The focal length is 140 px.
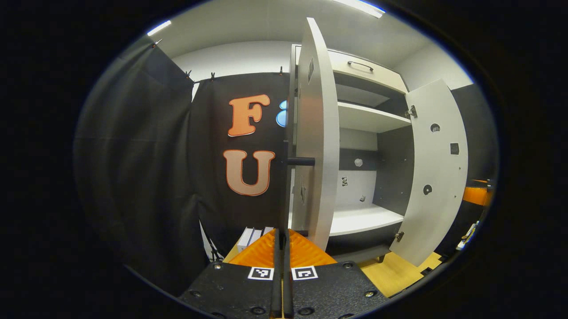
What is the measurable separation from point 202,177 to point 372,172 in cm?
23.4

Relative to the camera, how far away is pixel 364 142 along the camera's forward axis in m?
0.149

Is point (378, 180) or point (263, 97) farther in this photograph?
point (263, 97)

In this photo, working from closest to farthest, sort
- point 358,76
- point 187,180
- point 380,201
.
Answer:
point 358,76 < point 380,201 < point 187,180

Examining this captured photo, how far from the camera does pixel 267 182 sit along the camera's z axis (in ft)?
0.639

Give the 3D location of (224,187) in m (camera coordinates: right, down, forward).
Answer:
(-0.086, 0.042, 0.190)

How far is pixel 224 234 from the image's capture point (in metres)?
0.190

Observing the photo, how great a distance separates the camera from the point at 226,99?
19.3 centimetres

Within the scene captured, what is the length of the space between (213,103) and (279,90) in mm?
108

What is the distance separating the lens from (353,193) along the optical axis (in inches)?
5.91

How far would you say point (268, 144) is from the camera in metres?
0.195

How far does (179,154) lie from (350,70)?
24.4 cm

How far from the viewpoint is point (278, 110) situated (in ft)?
0.641

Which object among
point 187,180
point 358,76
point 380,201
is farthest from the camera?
point 187,180

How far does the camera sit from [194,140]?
7.44 inches

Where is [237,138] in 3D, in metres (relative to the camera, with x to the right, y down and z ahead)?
(-0.066, -0.038, 0.192)

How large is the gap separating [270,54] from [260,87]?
115mm

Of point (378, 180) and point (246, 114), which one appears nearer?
point (378, 180)

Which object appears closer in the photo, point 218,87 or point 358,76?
point 358,76

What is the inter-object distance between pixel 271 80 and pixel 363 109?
6.96 inches

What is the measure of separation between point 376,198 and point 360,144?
7.9 cm

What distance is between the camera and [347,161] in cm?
15.0

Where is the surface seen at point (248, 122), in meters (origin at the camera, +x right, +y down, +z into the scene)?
(-0.050, -0.063, 0.193)
